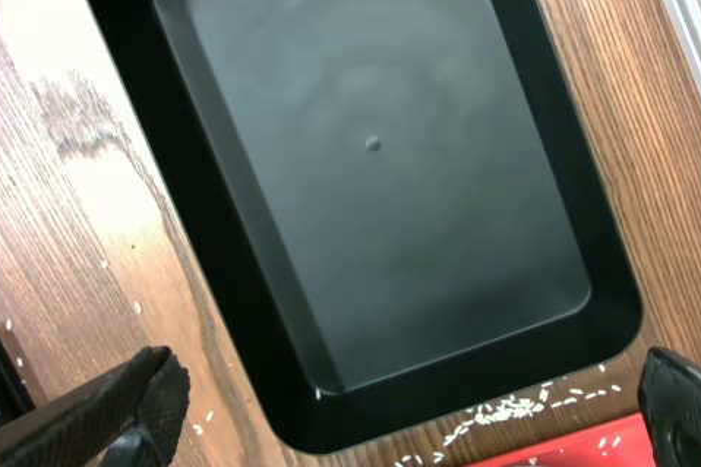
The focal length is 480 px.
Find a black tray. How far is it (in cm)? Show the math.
Location: (343, 87)
Opposite edges: (179, 209), (560, 74)
Size in the image = √((560 − 179)² + (209 − 74)²) = 404 px
Physical size ≈ 19.2 cm
Depth = focal length × physical size ÷ size in the image = 480 × 19.2 ÷ 404 = 22.8 cm
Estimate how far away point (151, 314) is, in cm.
27.1
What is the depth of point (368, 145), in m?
0.254
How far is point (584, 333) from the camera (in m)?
0.246
